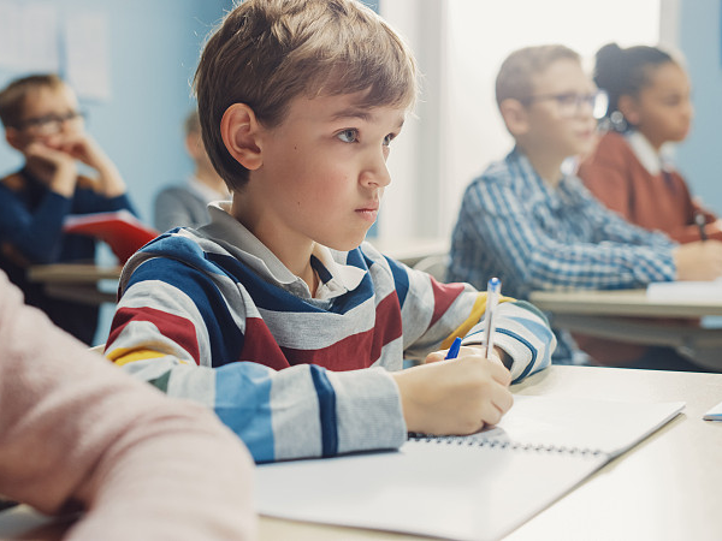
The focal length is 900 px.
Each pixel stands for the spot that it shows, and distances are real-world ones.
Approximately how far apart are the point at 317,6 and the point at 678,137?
2249 mm

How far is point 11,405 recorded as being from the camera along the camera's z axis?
18.6 inches

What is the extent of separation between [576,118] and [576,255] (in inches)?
18.2

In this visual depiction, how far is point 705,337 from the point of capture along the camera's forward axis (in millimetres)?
2274

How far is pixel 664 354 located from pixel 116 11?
9.28 feet

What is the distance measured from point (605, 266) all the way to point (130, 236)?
108 centimetres

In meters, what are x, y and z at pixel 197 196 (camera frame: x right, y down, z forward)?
(-0.62, -0.28, 3.43)

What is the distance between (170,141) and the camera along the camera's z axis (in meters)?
4.34

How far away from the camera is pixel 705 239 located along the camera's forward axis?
2.73 metres

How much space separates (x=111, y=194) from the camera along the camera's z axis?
3.29 m

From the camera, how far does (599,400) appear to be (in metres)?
0.90

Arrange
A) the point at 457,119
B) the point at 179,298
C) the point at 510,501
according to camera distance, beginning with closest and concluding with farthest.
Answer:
the point at 510,501
the point at 179,298
the point at 457,119

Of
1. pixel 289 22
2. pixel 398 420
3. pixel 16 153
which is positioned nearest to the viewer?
pixel 398 420

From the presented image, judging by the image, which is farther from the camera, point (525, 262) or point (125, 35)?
point (125, 35)

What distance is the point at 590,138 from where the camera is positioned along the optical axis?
2.48m

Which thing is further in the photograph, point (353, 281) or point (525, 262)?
point (525, 262)

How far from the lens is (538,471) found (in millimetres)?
651

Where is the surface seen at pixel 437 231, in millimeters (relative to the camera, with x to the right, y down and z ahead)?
(395, -203, 4709)

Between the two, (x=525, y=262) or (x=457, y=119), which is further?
(x=457, y=119)

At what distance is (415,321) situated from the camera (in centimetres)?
122

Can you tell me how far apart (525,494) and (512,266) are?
149cm

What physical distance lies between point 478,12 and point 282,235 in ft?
12.4

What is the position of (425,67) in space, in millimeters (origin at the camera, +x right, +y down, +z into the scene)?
(327, -1032, 4624)
